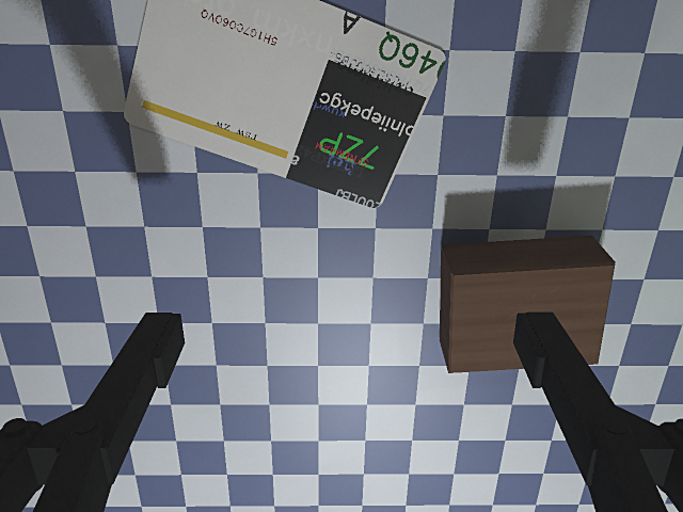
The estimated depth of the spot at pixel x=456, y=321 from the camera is 20.1 centimetres.
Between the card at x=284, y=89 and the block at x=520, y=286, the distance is 9.6 centimetres.
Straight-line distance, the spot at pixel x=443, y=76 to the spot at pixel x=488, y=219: 5.1 centimetres.
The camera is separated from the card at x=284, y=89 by 18.4 centimetres.
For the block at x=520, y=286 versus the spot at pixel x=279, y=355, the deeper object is the spot at pixel x=279, y=355.
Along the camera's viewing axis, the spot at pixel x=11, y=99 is 18.5 centimetres out.
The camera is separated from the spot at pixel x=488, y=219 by 20.7 centimetres.
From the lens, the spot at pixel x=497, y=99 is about 18.8 centimetres away.
